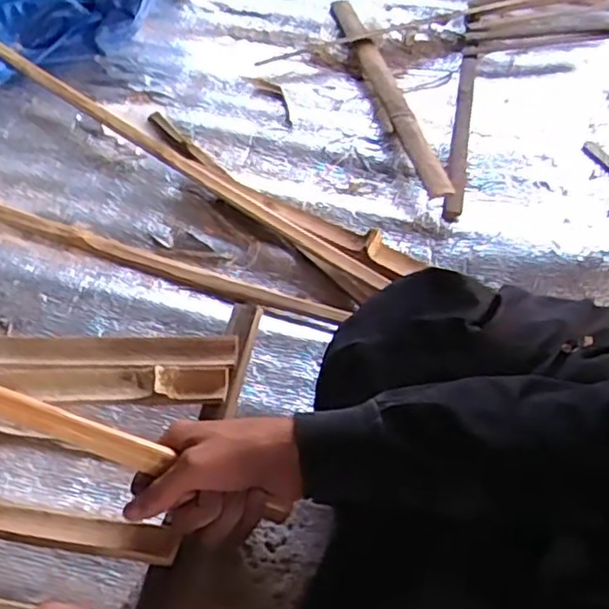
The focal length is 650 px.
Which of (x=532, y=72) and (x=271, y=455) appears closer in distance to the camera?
(x=271, y=455)

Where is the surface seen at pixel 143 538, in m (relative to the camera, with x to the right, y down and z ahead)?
(-0.118, 0.170, 0.490)

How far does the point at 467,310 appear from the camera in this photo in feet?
1.799

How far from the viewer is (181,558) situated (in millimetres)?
494

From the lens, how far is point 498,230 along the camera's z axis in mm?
808

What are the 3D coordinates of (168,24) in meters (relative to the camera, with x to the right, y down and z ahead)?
(-0.229, -0.471, 1.065)

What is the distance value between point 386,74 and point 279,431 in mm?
691

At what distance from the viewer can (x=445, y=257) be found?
79.3 centimetres

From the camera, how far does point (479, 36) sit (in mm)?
1042

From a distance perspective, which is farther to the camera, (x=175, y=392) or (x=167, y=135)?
(x=167, y=135)

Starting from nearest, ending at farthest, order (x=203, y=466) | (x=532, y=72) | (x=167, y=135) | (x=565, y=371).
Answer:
1. (x=203, y=466)
2. (x=565, y=371)
3. (x=167, y=135)
4. (x=532, y=72)

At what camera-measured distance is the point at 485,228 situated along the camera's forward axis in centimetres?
81.4

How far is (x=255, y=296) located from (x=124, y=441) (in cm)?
30.8

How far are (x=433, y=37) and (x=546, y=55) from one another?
0.180m

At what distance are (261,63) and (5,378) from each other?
2.033ft

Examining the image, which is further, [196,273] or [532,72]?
[532,72]

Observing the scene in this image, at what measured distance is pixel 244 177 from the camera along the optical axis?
2.858 ft

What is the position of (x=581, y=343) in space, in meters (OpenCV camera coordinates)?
(0.231, 0.031, 0.556)

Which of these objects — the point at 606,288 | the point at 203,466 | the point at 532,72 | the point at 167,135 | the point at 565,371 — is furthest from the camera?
the point at 532,72

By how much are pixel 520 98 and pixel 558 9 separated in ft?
0.761

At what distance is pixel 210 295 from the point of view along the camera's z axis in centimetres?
75.4

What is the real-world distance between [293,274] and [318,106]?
304mm

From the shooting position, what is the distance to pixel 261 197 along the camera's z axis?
0.833 metres
